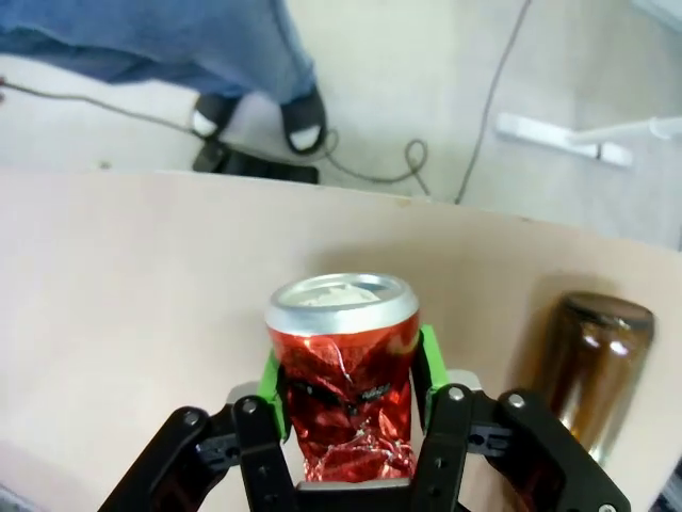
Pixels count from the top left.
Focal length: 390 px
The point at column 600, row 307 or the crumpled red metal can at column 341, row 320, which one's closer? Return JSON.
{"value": "crumpled red metal can at column 341, row 320"}
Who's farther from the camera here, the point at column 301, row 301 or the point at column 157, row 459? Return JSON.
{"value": "point at column 301, row 301"}
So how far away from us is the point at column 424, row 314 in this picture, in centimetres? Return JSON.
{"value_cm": 17.4}
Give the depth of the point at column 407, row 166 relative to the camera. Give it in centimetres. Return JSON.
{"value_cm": 98.5}
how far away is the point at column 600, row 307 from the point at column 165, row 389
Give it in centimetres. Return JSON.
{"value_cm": 21.7}
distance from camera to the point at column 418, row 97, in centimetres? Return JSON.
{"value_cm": 94.8}
